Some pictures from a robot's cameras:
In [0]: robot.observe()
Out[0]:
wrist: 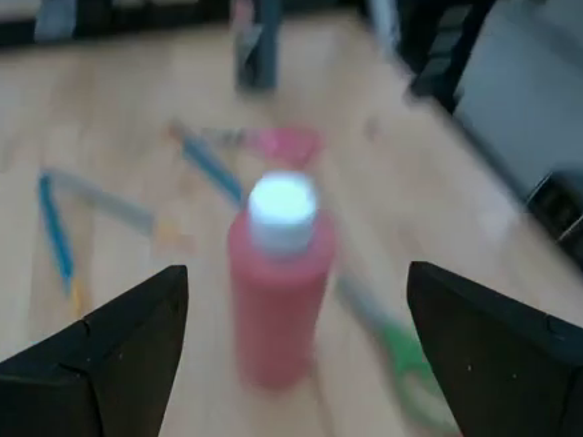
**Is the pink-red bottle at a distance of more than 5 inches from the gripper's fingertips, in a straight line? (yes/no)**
no

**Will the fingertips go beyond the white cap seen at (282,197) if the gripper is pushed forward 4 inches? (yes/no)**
yes

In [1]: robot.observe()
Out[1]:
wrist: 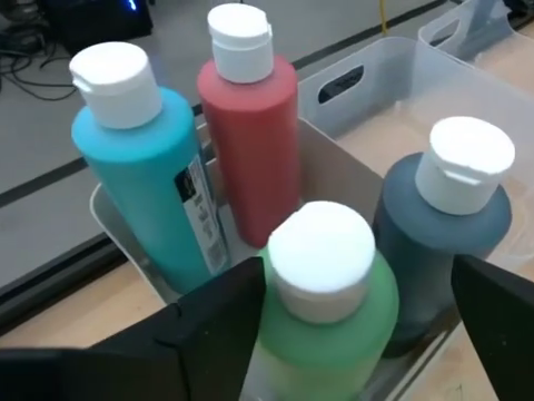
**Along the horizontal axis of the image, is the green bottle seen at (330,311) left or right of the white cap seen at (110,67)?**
right

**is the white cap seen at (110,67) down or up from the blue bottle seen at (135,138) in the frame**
up

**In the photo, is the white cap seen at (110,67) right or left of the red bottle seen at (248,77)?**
left

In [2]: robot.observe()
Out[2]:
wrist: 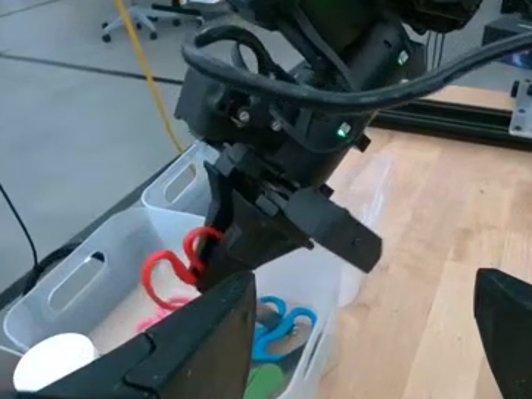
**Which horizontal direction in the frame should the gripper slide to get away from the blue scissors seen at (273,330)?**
right

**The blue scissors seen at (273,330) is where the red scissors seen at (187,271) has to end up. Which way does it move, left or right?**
right

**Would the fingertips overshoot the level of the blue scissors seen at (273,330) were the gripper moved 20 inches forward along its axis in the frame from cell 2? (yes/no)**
yes

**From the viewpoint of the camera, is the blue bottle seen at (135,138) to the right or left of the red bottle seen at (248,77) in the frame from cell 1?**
left

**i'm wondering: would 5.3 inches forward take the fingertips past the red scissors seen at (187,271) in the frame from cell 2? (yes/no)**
no

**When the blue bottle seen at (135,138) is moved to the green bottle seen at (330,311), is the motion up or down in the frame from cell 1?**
down

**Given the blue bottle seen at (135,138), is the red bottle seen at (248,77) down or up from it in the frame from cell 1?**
up

